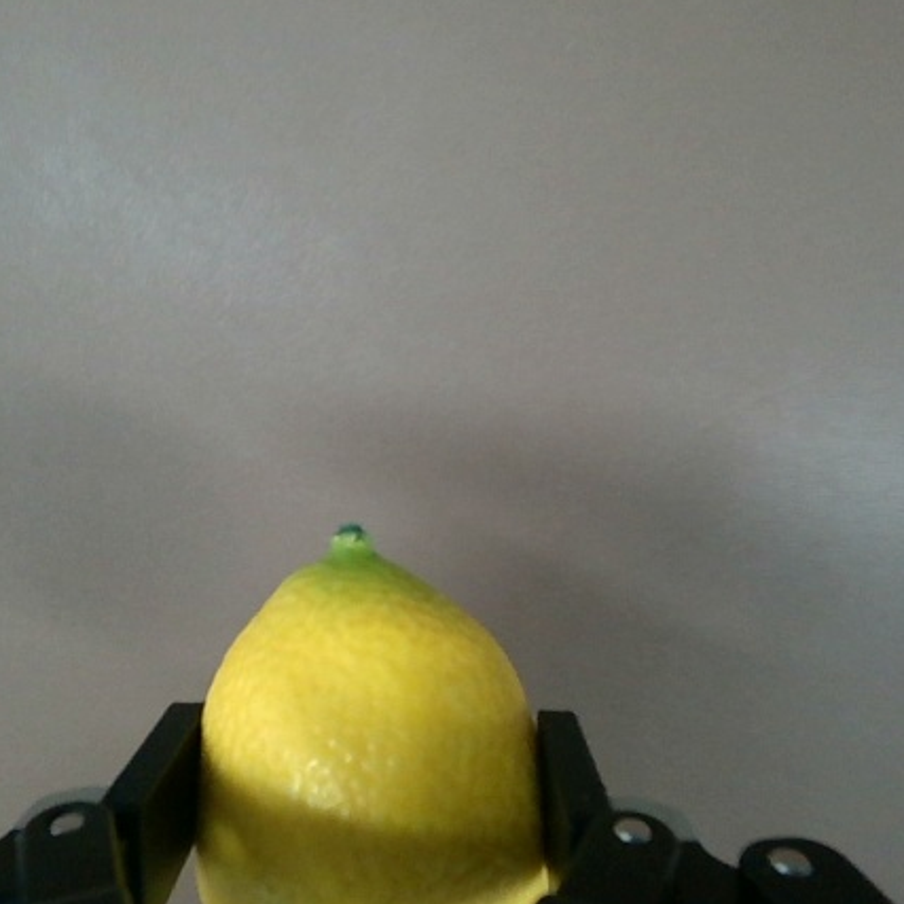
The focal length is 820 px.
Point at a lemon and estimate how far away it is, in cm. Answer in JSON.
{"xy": [371, 792], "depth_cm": 13.0}
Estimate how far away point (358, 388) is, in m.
0.295
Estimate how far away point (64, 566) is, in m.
0.302
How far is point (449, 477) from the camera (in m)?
0.300
